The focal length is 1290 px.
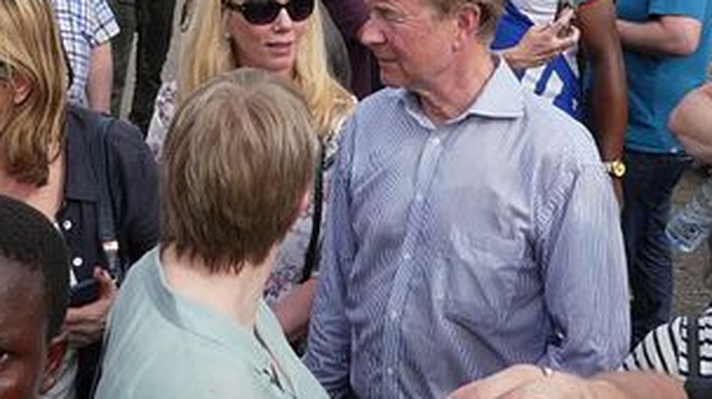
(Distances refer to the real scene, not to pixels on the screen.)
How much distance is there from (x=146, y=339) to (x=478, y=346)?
3.23 ft

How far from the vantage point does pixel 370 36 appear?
2914mm

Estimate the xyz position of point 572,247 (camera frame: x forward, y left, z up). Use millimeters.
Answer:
(2718, -437, -96)

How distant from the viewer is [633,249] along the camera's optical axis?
5.34 m

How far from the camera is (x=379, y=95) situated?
10.2ft

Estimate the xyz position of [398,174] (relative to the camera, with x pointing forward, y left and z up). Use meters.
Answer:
(2.88, -0.09, 0.06)

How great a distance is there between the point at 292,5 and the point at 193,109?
4.56 ft

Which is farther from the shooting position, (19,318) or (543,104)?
(543,104)

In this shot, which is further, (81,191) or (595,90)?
(595,90)

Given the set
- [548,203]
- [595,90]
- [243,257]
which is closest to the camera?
[243,257]

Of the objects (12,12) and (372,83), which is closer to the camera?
(12,12)

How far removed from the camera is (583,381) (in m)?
1.74

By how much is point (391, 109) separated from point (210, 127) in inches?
35.4

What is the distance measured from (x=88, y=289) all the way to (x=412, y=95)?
864mm

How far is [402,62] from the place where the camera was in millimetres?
2868

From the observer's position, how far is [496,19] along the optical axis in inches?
117

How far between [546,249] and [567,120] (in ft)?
0.92

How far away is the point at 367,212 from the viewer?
292 cm

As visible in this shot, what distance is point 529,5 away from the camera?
4.94 metres

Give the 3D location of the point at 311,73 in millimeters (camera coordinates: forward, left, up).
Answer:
(3681, 128, 359)

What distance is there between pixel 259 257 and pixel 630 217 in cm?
337

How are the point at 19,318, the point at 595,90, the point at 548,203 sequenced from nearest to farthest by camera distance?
the point at 19,318
the point at 548,203
the point at 595,90

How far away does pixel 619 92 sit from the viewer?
15.7 ft
